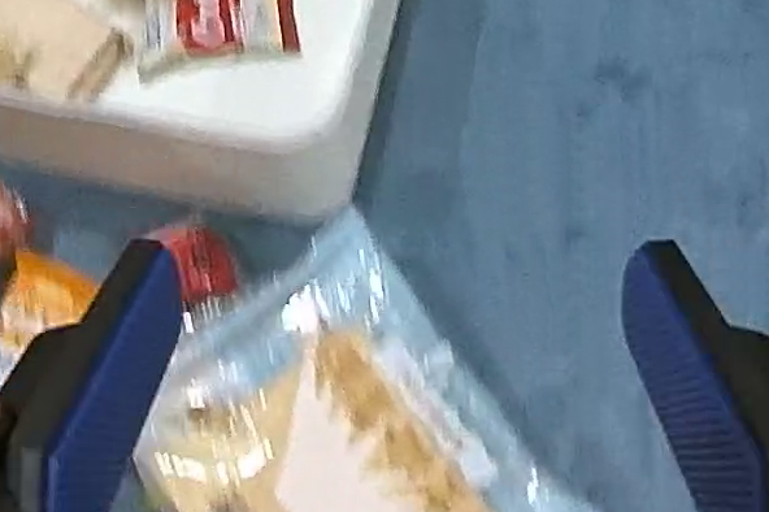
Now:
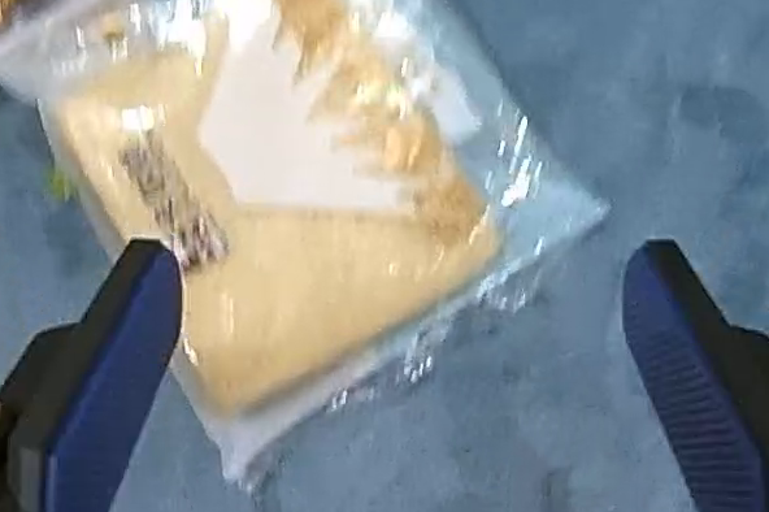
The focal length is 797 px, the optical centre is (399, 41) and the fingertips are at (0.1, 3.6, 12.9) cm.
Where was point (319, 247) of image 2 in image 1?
out of view
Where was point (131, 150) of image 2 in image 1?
[220, 502]
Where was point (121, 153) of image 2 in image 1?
[211, 504]
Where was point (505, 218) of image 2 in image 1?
out of view
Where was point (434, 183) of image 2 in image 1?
out of view
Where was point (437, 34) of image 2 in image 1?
[460, 398]
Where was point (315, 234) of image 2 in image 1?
out of view
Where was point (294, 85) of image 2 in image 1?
[348, 449]
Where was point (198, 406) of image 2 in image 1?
out of view
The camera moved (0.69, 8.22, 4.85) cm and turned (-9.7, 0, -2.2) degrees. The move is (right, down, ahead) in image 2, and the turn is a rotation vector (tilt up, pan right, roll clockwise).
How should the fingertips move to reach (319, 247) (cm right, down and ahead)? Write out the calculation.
In image 1: out of view, so can't triangulate
Depth ≈ 20.3 cm
Right of the camera ≈ -2.1 cm
Down from the camera ≈ 5.4 cm
From the fingertips = (right, down, depth) - fingertips = (-2.1, 5.4, 20.3) - (0.1, 3.6, 12.9) = (-2.2, 1.8, 7.4) cm
Would closing now pinch that exact spot? no
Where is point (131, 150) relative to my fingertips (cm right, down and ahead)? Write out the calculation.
In image 1: (220, 502)
Lens distortion: too large to triangulate
Depth ≈ 20.5 cm
Right of the camera ≈ -7.2 cm
Down from the camera ≈ 2.9 cm
From the fingertips = (right, down, depth) - fingertips = (-7.2, 2.9, 20.5) - (0.1, 3.6, 12.9) = (-7.3, -0.7, 7.6) cm
Would closing now pinch that exact spot? no
